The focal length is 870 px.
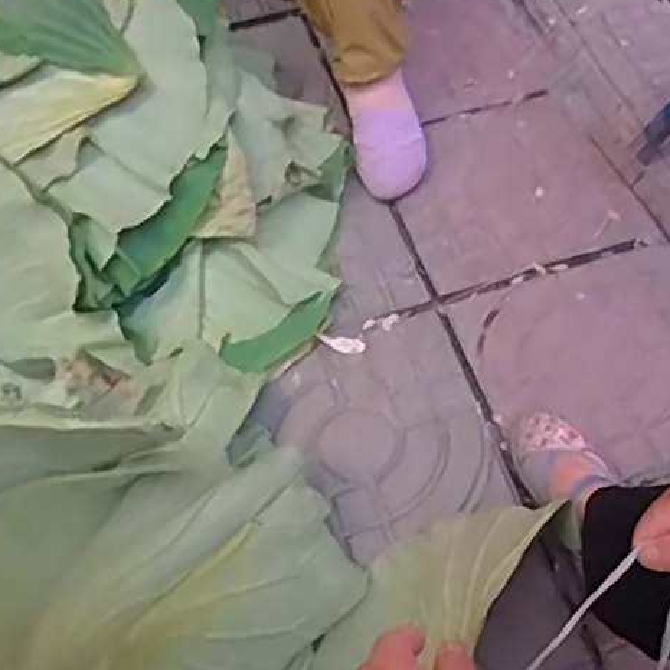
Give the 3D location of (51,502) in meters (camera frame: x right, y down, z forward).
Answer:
(-0.216, 0.130, 0.699)

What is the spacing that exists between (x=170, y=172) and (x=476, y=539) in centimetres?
55.1

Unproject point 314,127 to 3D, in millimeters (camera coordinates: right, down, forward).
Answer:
(-21, -259, 1141)

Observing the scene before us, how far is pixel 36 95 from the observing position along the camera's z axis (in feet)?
3.355

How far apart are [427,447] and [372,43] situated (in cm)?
49.8

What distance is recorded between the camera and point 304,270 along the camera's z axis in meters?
1.062

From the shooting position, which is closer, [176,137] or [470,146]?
[176,137]

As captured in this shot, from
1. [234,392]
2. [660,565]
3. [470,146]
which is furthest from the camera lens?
[470,146]

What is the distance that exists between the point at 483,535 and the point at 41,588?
358 mm

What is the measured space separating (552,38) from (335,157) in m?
0.419

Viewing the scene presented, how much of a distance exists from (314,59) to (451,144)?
0.247m

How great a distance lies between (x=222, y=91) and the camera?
108.0 cm

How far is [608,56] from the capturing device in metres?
1.253

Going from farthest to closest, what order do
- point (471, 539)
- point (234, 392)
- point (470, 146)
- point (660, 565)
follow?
point (470, 146), point (234, 392), point (471, 539), point (660, 565)

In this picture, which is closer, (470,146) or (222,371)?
(222,371)

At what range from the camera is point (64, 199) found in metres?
0.986

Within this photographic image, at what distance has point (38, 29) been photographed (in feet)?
3.504

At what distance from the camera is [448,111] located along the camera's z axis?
123.7cm

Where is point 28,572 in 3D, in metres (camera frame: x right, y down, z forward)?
(-0.225, 0.178, 0.672)

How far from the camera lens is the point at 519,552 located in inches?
27.14

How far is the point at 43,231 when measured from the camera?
3.179ft

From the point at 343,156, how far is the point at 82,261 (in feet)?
1.173

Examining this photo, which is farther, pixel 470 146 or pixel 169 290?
pixel 470 146
